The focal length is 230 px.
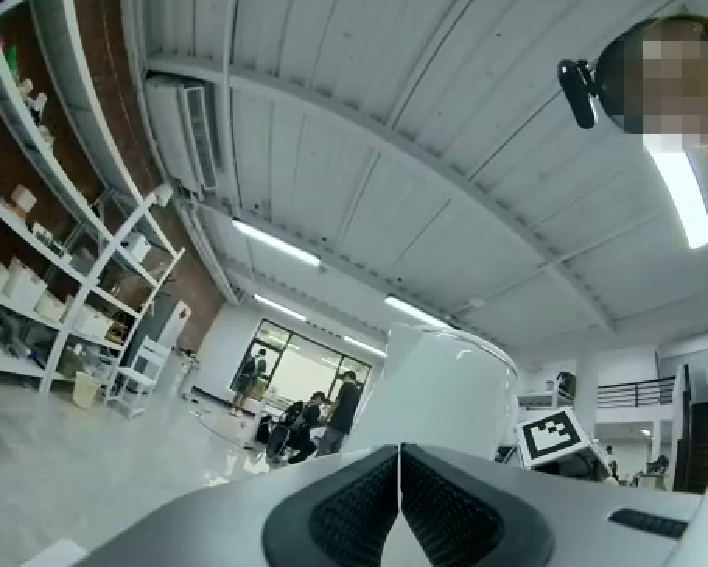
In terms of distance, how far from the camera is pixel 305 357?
5627 millimetres

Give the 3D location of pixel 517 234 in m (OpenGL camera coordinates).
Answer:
(1.414, 0.493, -1.778)

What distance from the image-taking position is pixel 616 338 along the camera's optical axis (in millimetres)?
1847

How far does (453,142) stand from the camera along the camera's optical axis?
1.684m

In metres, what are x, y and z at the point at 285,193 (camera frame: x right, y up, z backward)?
(-0.876, 1.135, -2.990)

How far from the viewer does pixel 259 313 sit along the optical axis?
6.147m

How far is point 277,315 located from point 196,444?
3.756 meters

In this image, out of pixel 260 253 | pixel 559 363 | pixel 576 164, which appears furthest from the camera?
pixel 260 253

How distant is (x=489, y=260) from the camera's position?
245.0 cm

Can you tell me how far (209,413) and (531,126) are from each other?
6.078m

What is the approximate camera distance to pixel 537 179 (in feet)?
5.019

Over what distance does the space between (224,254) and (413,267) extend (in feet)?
13.919

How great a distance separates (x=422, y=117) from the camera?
5.401 feet

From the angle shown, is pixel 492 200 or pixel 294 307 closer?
pixel 492 200

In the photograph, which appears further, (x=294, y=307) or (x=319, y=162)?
(x=294, y=307)

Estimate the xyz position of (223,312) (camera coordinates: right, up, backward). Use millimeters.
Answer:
(-3474, -659, -6015)

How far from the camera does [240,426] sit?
330.2 centimetres

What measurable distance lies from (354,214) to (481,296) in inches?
80.88

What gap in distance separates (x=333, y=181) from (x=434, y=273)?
5.574ft

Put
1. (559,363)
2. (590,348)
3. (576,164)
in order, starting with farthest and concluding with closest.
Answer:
(559,363)
(590,348)
(576,164)

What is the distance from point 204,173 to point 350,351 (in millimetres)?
4720

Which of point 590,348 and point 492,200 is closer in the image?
point 492,200

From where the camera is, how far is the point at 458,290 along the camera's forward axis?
3123mm
